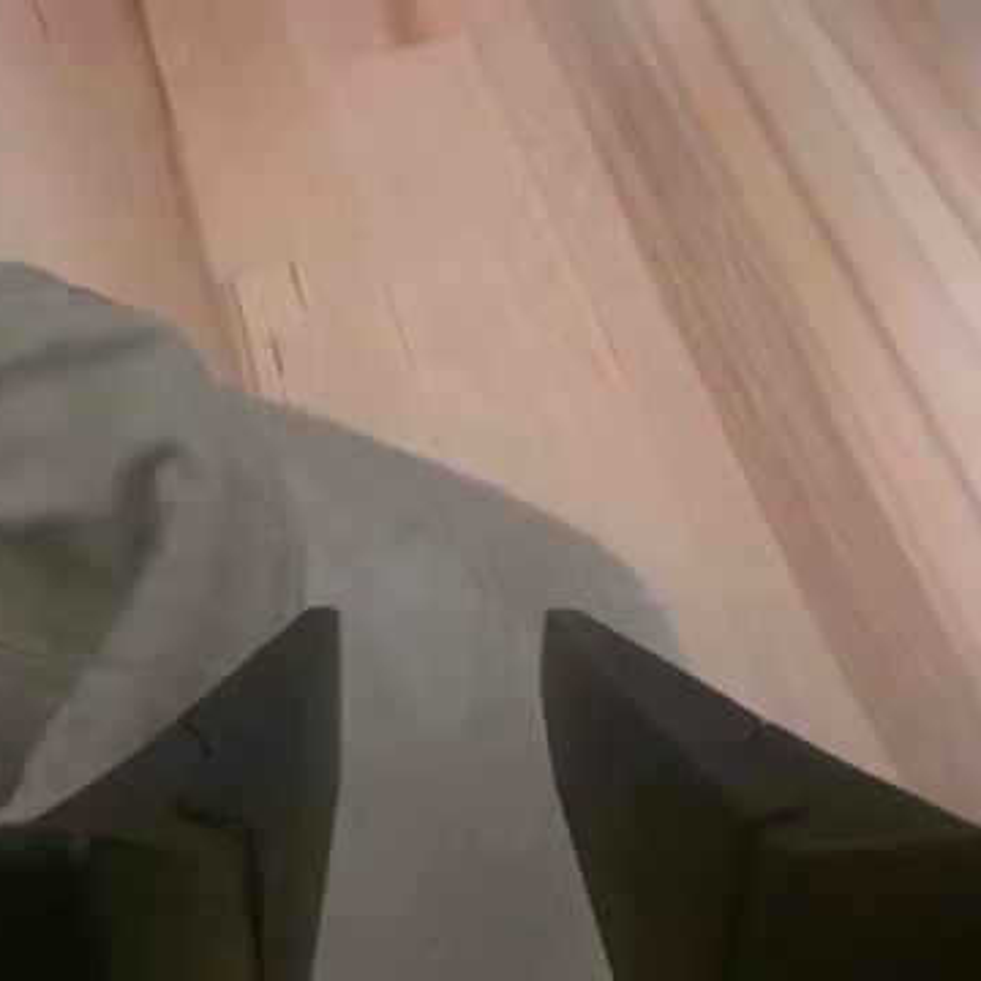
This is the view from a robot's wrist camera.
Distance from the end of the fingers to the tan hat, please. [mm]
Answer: Roughly 82 millimetres
